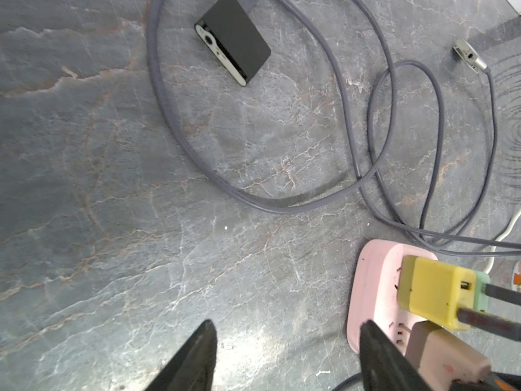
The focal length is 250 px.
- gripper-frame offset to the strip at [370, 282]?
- 6.9 cm to the right, 7.2 cm down and 9.0 cm forward
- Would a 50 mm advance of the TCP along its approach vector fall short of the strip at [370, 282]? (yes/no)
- yes
